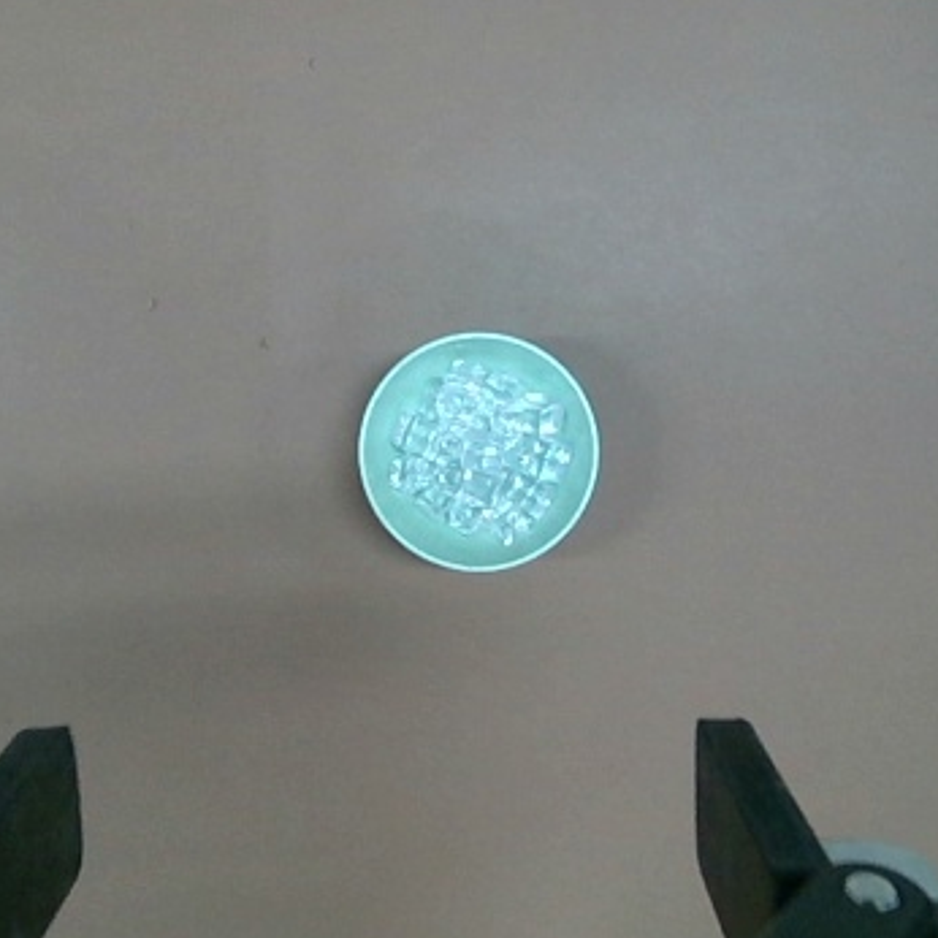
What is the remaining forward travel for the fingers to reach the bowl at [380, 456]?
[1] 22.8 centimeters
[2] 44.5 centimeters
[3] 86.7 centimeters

2

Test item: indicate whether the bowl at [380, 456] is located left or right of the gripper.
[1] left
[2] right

1

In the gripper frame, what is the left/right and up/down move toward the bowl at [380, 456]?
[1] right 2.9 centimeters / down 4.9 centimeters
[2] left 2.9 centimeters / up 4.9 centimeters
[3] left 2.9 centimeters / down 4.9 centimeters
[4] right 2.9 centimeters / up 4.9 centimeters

3

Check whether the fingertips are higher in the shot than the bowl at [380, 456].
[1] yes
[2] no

2

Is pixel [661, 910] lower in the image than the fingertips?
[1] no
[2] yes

2

